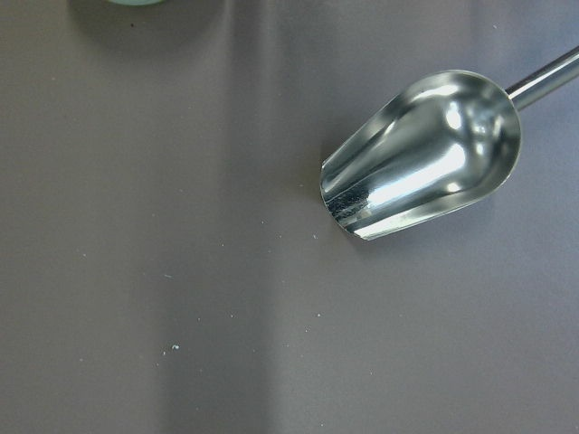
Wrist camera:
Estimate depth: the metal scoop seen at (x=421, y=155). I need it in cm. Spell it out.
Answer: thirty-two centimetres
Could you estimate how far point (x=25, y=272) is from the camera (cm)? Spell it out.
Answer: thirty-five centimetres
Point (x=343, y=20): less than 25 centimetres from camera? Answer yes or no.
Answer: no
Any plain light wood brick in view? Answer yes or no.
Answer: no
